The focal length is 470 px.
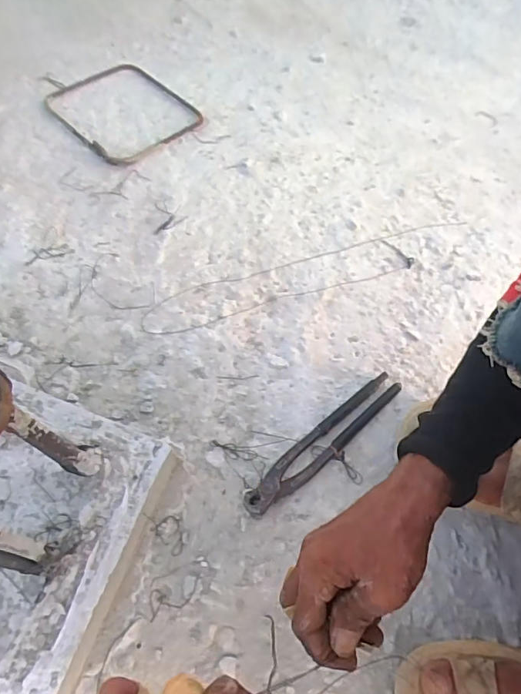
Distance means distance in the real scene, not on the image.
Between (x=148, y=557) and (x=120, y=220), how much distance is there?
1.521 feet

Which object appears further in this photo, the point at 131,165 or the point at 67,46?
the point at 67,46

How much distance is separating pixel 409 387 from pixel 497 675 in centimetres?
28.6

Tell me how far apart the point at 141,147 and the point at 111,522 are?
594 millimetres

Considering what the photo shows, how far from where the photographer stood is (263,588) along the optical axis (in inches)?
17.86

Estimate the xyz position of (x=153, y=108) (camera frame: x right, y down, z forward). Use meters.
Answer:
(-0.186, -0.413, 0.822)

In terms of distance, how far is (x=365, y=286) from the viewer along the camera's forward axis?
63.7 cm

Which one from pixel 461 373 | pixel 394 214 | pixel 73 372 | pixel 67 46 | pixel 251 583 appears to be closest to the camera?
pixel 461 373

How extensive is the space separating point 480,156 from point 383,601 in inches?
28.15

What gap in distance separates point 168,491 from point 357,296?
1.131ft

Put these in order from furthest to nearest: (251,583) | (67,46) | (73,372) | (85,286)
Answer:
(67,46) → (85,286) → (73,372) → (251,583)

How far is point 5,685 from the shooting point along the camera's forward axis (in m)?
0.358

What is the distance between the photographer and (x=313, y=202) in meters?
0.704

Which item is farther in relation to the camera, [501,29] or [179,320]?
[501,29]

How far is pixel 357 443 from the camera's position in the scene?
527 mm

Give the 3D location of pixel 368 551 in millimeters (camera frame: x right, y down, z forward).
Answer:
(73, 137, 315)

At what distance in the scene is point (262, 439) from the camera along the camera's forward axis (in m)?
0.528

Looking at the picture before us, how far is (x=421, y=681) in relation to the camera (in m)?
0.405

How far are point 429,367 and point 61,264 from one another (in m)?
0.504

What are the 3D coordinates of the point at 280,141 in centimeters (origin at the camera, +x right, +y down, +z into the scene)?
(3.1, -33.2, 77.1)

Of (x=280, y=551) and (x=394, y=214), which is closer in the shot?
(x=280, y=551)

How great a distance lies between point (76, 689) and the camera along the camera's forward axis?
0.409 m

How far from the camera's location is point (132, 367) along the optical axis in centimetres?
56.7
